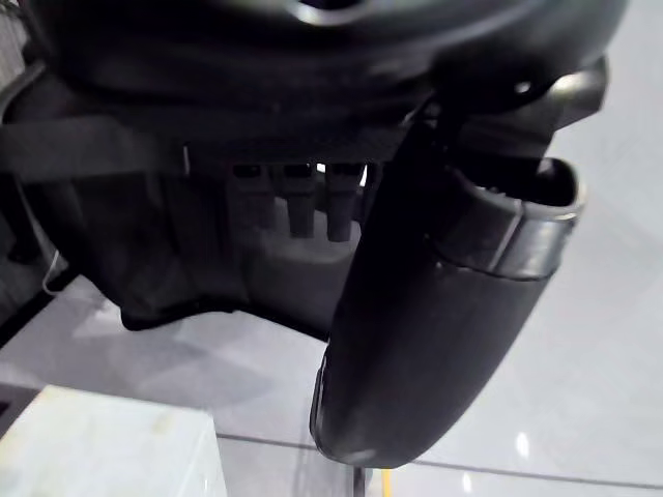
The z-distance from the camera to the spot at (451, 469) is 27.1 inches.
The z-distance from the camera to the spot at (412, 287) is 2.3 inches.
The z-distance from the camera to the spot at (126, 428) is 9.6 inches.
